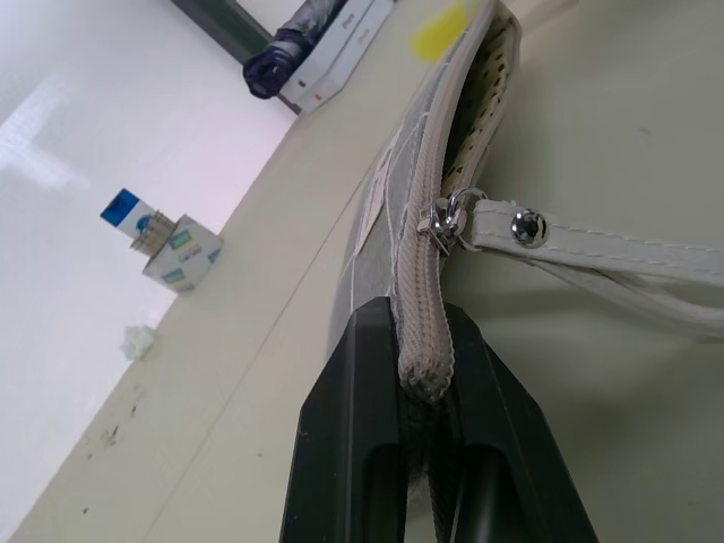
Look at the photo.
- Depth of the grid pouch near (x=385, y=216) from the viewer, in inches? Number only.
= 4.8
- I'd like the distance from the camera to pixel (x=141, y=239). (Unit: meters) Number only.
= 0.503
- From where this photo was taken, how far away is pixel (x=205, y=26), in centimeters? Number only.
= 84.9
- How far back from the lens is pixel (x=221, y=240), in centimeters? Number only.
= 57.3
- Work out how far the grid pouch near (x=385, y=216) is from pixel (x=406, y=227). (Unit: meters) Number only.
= 0.036
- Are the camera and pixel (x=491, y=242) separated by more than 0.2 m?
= No
